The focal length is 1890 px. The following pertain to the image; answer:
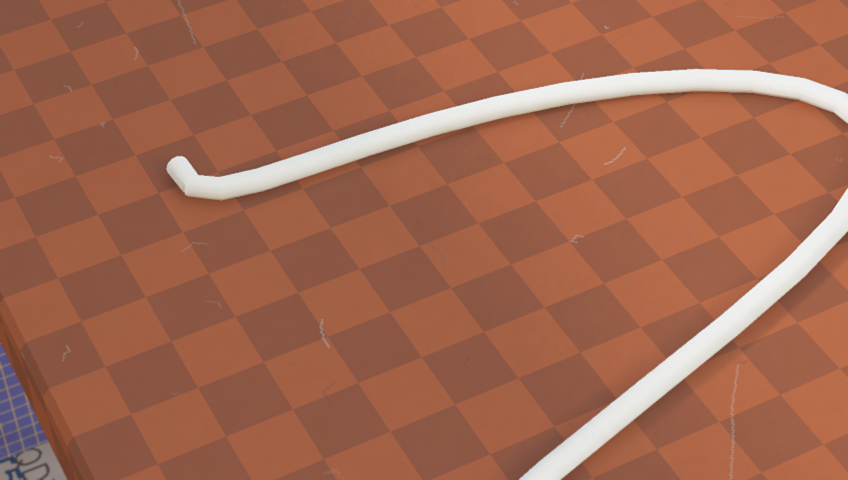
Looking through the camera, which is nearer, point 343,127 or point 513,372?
point 513,372

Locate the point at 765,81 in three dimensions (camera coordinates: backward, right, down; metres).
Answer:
(-0.513, 0.093, -0.043)

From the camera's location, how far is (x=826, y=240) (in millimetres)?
469

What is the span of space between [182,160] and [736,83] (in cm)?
15.1

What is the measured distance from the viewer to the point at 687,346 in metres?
0.445

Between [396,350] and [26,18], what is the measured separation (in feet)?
0.566

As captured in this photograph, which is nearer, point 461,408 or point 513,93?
point 461,408

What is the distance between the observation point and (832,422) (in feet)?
1.425

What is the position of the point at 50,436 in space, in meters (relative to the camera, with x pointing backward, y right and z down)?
(-0.465, -0.092, 0.048)

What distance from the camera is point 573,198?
0.490 m

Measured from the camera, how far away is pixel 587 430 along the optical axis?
427mm

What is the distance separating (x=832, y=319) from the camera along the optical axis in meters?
0.457

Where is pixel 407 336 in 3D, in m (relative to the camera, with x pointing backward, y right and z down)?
(-0.457, -0.004, 0.023)

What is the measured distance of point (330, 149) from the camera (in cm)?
49.8

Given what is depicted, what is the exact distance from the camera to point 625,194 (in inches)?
19.33

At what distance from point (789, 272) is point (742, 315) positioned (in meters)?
0.019

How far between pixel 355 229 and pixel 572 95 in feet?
0.243

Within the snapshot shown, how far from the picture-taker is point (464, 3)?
0.551 meters

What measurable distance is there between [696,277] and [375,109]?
105mm

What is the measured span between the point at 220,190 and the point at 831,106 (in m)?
0.165
